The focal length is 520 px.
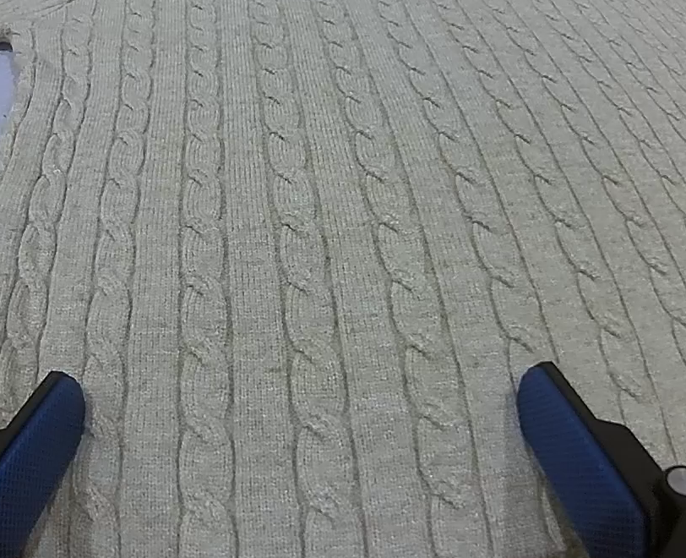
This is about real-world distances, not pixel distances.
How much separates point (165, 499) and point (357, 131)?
11.6 centimetres

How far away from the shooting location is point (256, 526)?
96 mm

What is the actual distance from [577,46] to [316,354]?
177 millimetres

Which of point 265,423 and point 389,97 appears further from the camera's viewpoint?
point 389,97

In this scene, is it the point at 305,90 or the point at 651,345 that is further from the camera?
the point at 305,90

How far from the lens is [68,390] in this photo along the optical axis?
9.8 centimetres

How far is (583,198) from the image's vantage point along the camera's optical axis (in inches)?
5.71

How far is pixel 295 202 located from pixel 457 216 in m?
0.044

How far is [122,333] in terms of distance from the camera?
0.115m

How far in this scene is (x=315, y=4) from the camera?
0.657 ft

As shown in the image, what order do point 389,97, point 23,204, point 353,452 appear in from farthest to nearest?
point 389,97
point 23,204
point 353,452

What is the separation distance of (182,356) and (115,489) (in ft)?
0.113

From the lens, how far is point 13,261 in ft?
0.401

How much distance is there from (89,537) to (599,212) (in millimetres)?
156

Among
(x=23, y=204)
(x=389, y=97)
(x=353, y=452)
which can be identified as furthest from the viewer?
(x=389, y=97)

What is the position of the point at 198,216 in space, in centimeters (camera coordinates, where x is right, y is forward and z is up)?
(-3.8, 13.5, 1.6)

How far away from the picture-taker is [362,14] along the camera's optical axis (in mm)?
197

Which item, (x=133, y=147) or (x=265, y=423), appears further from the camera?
(x=133, y=147)

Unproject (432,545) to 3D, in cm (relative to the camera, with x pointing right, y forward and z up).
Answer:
(1.9, 9.5, -5.4)

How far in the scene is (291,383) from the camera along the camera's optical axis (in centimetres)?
11.3

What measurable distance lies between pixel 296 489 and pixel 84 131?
128mm

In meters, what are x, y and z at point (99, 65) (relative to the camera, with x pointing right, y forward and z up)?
(-0.092, 0.172, 0.080)

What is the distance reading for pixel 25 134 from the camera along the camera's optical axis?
148 millimetres
